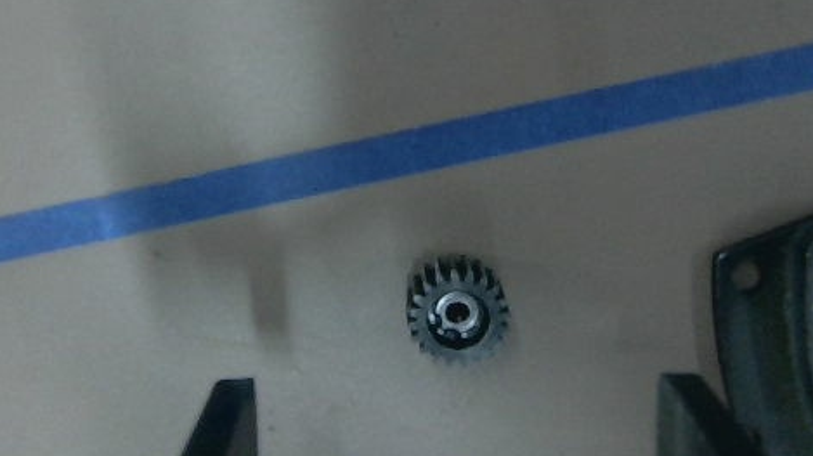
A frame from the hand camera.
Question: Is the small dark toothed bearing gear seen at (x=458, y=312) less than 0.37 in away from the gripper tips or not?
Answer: No.

